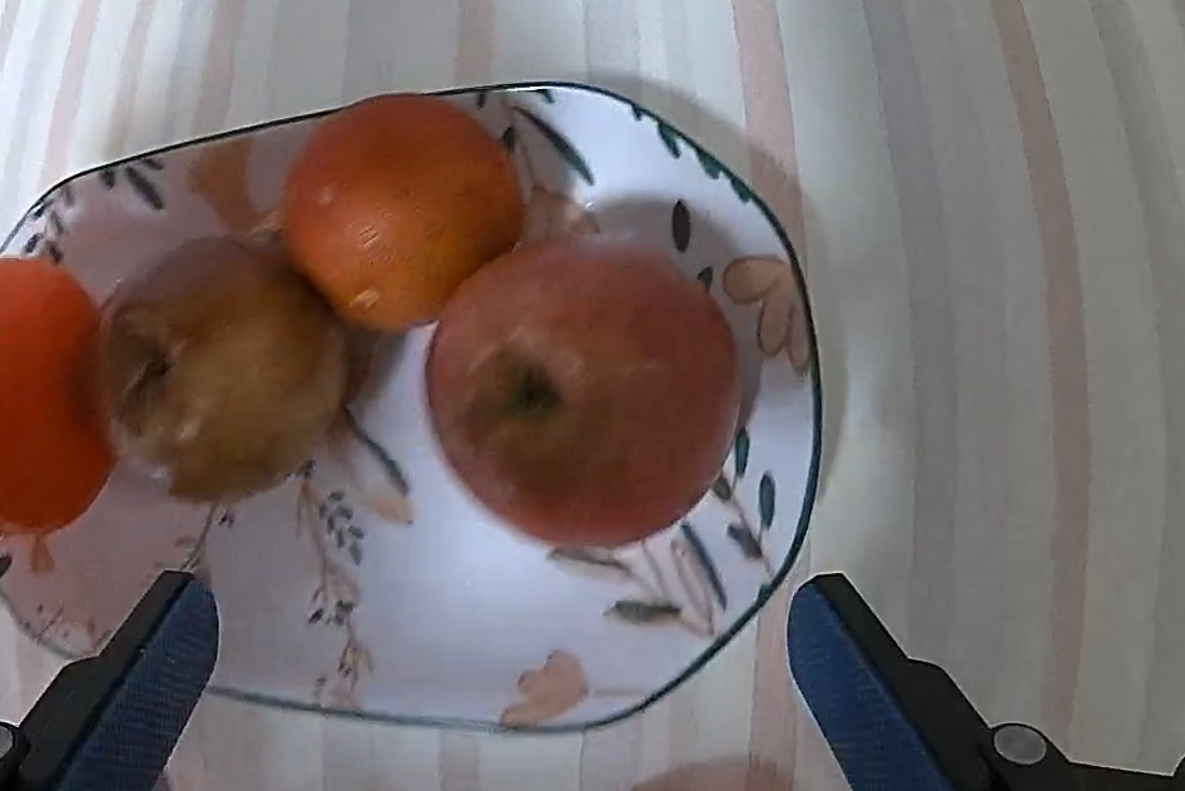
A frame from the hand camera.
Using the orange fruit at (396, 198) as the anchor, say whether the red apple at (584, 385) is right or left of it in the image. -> right
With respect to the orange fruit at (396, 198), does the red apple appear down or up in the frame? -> down
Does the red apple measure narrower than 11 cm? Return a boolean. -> true
